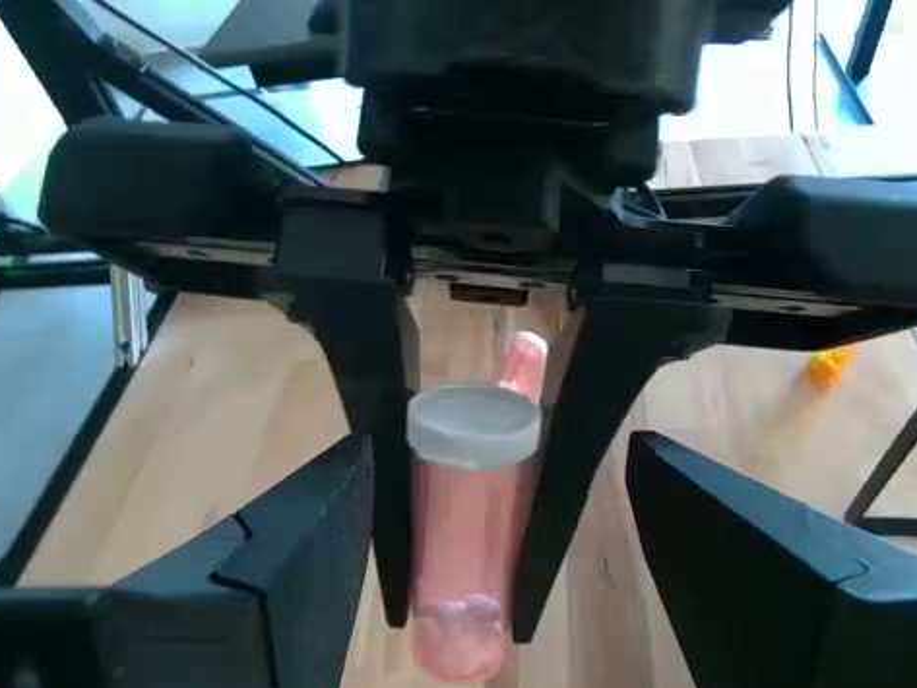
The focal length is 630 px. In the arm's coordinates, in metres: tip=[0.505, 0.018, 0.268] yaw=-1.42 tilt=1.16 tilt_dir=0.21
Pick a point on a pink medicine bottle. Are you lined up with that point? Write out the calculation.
Pink medicine bottle: at (468, 533)
Spot straight below the gripper: (528, 586)
Error right in the picture ≈ -0.012 m
Error up in the picture ≈ 0.006 m
Picture right, in the arm's axes = (cos(yaw), sin(yaw)) = (cos(-1.42), sin(-1.42)) = (0.150, -0.989)
Picture up, in the arm's axes = (-sin(yaw), cos(yaw)) = (0.989, 0.150)
Move = error right × picture right + error up × picture up = -0.012 × (0.150, -0.989) + 0.006 × (0.989, 0.150) = (0.004, 0.013) m
Goal = tip + move = (0.505, 0.018) + (0.004, 0.013) = (0.509, 0.031) m
Distance to move = √(0.004² + 0.013²) = 0.014 m
Lined up (within 0.02 m)? 0.014 < 0.02, so yes
